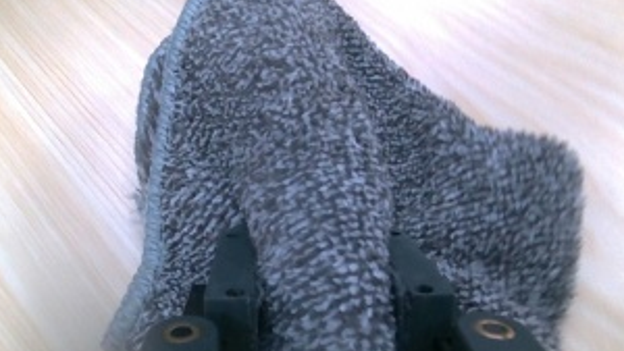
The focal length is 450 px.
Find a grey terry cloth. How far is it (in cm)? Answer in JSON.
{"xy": [296, 142], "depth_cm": 9.3}
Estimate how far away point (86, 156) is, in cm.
14.9
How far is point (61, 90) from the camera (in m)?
0.163
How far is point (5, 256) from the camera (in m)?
0.134
